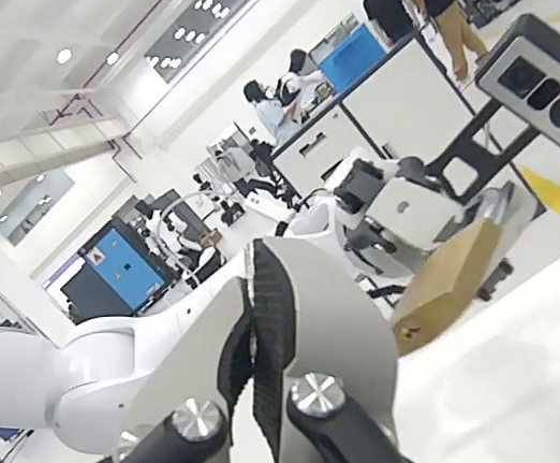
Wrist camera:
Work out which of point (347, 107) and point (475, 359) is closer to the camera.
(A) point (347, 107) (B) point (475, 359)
(B) point (475, 359)
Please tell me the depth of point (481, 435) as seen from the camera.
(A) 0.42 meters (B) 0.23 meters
(A) 0.42 meters
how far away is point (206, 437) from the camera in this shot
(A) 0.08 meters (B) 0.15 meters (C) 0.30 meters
(A) 0.08 meters
